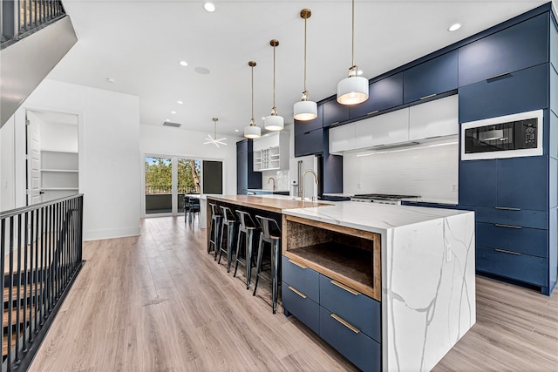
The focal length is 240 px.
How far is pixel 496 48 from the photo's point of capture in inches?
106

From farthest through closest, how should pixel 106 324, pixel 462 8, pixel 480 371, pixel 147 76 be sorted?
pixel 147 76 > pixel 462 8 > pixel 106 324 > pixel 480 371

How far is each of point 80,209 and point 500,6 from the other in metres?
5.61

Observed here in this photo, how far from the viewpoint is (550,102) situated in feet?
7.82

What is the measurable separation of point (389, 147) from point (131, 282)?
4.27 m

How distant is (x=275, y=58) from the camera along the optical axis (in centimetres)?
347

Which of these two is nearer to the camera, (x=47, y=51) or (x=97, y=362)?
(x=97, y=362)

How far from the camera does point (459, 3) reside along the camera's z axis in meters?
2.40

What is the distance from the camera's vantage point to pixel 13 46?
5.79 ft

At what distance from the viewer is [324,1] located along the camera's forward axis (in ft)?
7.85

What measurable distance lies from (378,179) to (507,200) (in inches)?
80.8

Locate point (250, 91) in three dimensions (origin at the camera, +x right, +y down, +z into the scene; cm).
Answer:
(-56, -185, 474)

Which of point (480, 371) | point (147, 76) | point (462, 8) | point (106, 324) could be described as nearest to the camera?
point (480, 371)

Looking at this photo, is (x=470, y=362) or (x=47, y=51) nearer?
(x=470, y=362)

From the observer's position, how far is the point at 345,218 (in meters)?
1.52

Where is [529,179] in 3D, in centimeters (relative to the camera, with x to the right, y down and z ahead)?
(257, -7, 248)

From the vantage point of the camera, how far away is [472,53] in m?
2.89

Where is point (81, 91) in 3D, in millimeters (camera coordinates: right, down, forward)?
(-3670, -1750, 4496)

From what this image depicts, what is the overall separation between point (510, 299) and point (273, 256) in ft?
7.61

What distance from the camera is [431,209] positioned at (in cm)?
190

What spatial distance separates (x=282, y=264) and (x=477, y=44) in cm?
336

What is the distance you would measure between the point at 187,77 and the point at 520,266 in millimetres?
5170

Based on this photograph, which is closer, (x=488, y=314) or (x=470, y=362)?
(x=470, y=362)
